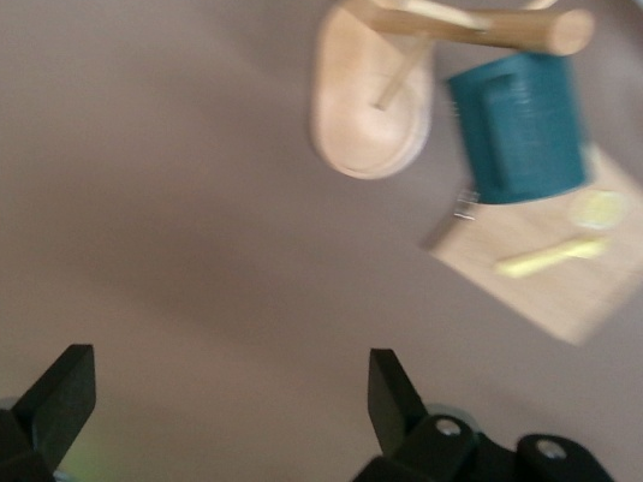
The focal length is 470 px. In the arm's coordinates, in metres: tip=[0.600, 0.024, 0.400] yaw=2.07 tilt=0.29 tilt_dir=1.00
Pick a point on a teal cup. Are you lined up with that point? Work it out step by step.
Teal cup: pixel (524, 136)
Going straight down, the gripper lands at: (202, 137)
Error right in the image ≈ 0.201 m
Error up in the image ≈ 0.049 m
Image right, in the arm's axes = (cos(yaw), sin(yaw)) = (cos(2.07), sin(2.07)) = (-0.479, 0.878)
Image up, in the arm's axes = (-sin(yaw), cos(yaw)) = (-0.878, -0.479)
Move = error right · image right + error up · image up = 0.201 · (-0.479, 0.878) + 0.049 · (-0.878, -0.479) = (-0.139, 0.153) m
Goal = tip + move = (0.600, 0.024) + (-0.139, 0.153) = (0.461, 0.177) m
Distance to move = √((-0.139)² + 0.153²) = 0.207 m
Lined up (within 0.02 m)? 0.207 ≥ 0.02, so no
